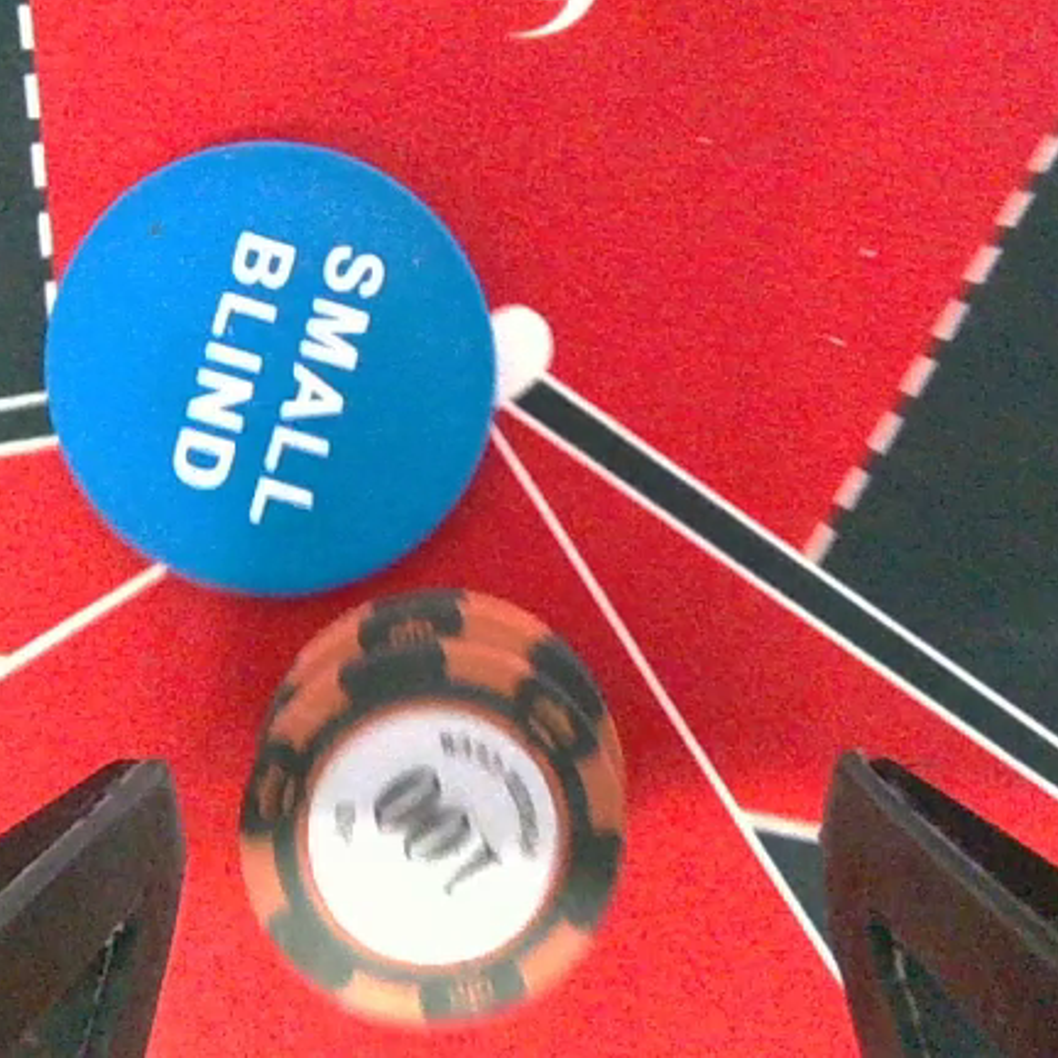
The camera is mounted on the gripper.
Query: If this photo were turned upside down, would the blue button @ (270, 361) show up to the left or right of the chip @ (432, 814)?
a. right
b. left
Result: a. right
Query: If a strip of tape covers one side edge of the picture far enough to hide the blue button @ (270, 361) but not the chip @ (432, 814), which edge is it on: left or right?
a. right
b. left
Result: b. left
